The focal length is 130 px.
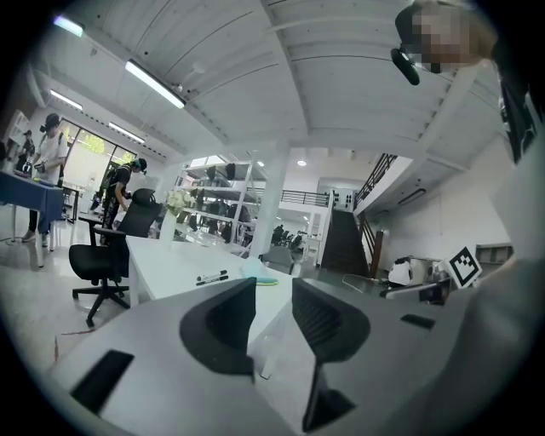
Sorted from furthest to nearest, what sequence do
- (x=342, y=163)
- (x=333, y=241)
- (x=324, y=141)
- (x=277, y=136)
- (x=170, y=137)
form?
(x=342, y=163) > (x=333, y=241) > (x=170, y=137) > (x=277, y=136) > (x=324, y=141)

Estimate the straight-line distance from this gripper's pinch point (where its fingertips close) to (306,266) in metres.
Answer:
3.466

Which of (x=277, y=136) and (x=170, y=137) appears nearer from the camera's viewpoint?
(x=277, y=136)

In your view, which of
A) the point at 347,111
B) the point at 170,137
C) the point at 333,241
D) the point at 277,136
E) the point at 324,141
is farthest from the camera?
the point at 333,241

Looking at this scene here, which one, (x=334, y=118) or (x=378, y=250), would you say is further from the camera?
(x=378, y=250)

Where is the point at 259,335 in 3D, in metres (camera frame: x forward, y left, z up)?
(0.204, 0.032, -0.241)

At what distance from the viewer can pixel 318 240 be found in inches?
137.53

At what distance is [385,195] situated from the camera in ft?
9.713

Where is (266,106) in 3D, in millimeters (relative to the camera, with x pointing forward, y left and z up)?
(1725, 145, 1803)

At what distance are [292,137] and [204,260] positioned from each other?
2334mm

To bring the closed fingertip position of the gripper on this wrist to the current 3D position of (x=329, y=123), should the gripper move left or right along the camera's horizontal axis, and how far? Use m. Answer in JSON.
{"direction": "right", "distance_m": 0.898}

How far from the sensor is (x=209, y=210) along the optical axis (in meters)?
1.974

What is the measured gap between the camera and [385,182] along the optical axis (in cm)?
266.2

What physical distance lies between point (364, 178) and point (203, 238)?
7541 millimetres

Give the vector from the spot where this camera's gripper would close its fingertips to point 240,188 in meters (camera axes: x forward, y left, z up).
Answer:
(1.532, 0.461, 0.427)

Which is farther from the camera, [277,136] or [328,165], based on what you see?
[328,165]

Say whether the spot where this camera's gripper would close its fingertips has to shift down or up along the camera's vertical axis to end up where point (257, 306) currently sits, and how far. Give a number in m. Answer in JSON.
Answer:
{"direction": "down", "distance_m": 0.197}

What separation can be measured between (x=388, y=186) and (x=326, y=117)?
2.289 metres

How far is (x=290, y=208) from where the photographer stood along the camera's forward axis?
7.038 m

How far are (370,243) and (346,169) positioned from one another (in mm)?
4506

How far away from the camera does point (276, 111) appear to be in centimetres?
179.9

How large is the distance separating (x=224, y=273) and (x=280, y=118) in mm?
2457

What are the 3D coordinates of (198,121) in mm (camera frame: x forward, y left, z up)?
(1936, 1473, 1854)

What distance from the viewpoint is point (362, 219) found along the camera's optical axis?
462.4 centimetres

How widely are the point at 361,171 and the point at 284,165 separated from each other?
239.28 inches

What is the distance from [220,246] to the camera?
1669mm

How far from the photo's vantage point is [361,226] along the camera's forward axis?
15.113ft
